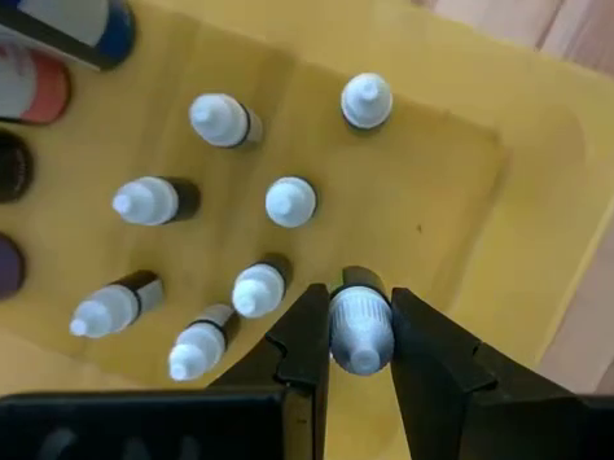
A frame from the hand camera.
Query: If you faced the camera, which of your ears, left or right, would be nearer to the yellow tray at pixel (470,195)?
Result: left
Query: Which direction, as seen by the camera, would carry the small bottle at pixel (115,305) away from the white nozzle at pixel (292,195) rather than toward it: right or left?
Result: left
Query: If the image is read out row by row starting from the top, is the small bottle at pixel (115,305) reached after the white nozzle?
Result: yes
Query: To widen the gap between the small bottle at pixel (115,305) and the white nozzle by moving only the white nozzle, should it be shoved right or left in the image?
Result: right
